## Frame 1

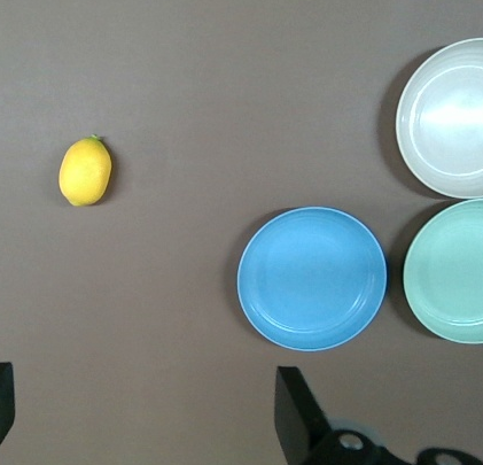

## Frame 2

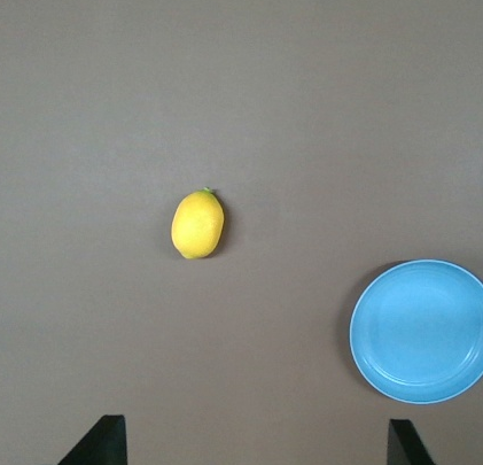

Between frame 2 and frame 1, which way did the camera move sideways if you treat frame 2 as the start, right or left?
Right

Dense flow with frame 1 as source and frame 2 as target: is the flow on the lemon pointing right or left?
Right

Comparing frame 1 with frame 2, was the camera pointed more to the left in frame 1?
No

